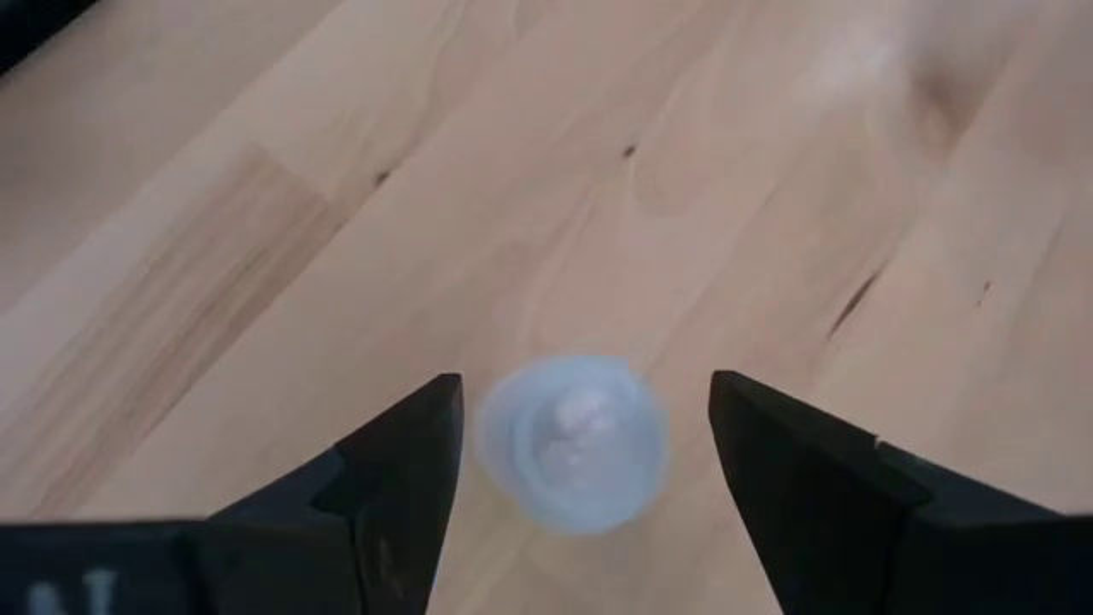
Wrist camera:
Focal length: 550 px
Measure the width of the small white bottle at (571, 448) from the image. 5.4 cm
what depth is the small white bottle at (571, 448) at 15.5 cm
